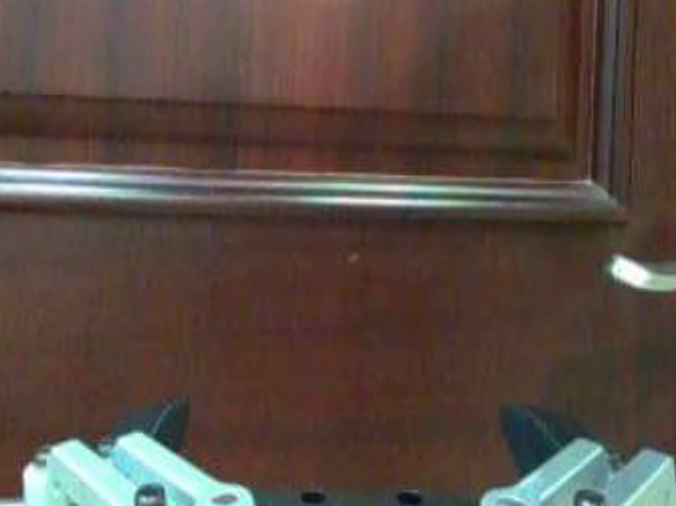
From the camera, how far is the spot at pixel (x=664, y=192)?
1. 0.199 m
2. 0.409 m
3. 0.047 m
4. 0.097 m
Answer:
2
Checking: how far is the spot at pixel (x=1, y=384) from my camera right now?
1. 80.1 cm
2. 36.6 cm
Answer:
2
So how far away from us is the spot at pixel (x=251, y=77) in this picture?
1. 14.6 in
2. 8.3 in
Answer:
1
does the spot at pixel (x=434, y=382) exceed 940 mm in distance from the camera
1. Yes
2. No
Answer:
2
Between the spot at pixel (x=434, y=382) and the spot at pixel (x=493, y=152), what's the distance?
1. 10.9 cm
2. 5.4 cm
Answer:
1
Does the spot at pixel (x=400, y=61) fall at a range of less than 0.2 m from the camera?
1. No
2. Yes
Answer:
1
